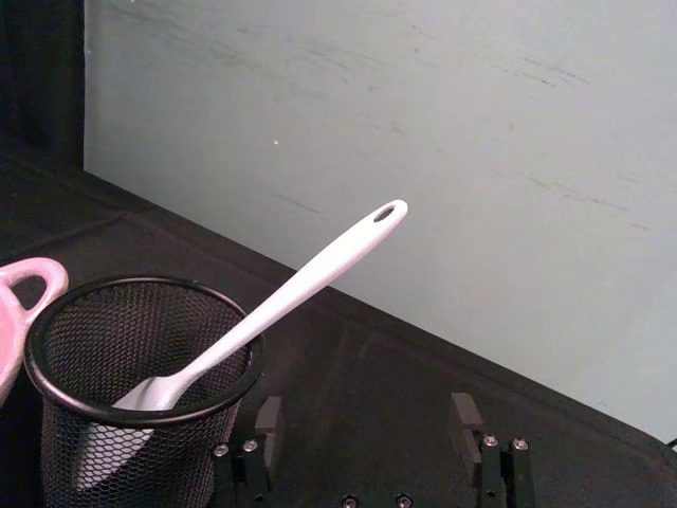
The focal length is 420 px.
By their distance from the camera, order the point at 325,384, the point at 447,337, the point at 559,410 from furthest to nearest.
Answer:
the point at 447,337, the point at 559,410, the point at 325,384

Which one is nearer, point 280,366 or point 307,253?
point 280,366

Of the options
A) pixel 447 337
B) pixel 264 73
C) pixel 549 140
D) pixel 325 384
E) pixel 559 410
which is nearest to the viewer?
pixel 325 384

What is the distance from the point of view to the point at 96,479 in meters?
0.155

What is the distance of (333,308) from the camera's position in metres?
0.410

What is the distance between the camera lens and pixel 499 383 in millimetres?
388

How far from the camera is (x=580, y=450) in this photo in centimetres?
34.7

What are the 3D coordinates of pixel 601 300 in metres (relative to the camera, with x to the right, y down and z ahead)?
(0.431, 0.074, 0.676)

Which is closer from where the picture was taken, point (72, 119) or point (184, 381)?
point (184, 381)

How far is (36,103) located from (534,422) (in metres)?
0.951

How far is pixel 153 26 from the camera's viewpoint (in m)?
0.735

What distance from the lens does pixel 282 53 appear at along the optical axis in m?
0.682

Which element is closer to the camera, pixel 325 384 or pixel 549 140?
pixel 325 384

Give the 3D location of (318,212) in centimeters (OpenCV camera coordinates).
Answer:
(-3.5, -7.8, 76.4)

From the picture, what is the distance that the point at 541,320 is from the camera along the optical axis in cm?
71.7

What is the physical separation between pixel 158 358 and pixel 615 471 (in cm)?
36.5

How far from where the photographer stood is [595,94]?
0.576 metres

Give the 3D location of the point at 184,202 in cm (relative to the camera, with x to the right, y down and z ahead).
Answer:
(-31.3, -10.6, 84.8)

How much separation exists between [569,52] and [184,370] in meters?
0.632

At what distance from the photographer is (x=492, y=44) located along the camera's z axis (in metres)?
0.590

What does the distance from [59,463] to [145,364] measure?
6.4cm

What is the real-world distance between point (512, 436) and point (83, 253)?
39.7cm

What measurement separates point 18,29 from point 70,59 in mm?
81
